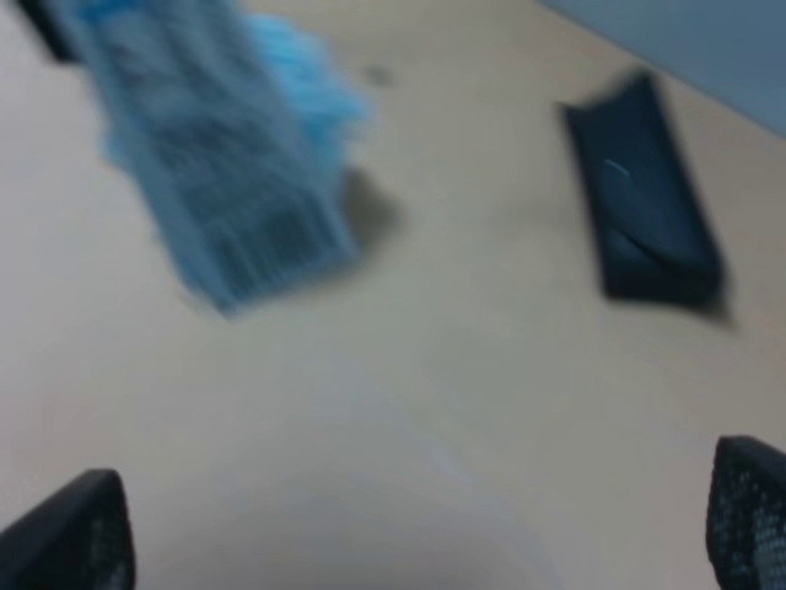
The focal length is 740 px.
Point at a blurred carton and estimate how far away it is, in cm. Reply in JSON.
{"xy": [221, 159], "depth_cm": 16.9}
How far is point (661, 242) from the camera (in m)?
0.447
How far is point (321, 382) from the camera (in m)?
0.434
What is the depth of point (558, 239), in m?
0.502
